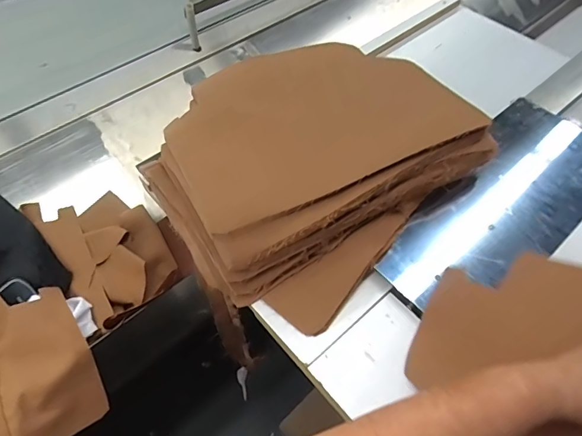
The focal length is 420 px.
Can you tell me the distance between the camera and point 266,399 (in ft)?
4.162

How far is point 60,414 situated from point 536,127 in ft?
2.807

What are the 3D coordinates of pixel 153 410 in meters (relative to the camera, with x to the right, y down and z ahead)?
(-0.402, 0.565, 1.232)

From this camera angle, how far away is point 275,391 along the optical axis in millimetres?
1266

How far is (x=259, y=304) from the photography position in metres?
0.546

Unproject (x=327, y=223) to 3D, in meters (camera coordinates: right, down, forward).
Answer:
(0.045, 0.007, 0.525)

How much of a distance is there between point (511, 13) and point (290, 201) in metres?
1.100

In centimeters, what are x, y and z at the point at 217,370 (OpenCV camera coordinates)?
(-22.9, 47.3, 130.6)

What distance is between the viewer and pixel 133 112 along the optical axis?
808 mm

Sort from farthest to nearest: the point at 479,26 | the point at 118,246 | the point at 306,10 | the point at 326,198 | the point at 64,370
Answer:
the point at 479,26, the point at 306,10, the point at 118,246, the point at 64,370, the point at 326,198

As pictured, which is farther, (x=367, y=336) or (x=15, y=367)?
(x=15, y=367)

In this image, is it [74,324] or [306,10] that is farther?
[306,10]

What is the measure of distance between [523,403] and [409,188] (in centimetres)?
29.5

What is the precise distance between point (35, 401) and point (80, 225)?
29.2cm

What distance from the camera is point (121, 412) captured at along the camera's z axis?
47.46 inches

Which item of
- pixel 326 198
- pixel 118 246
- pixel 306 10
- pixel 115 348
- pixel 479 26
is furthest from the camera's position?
pixel 115 348

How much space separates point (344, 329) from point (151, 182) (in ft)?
1.138

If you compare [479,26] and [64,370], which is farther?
[479,26]

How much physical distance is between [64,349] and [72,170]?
32.6 cm

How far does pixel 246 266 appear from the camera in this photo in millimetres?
511

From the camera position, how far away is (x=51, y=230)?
713 millimetres

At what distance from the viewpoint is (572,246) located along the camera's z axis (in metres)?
0.861

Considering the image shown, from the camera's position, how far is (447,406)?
317 millimetres
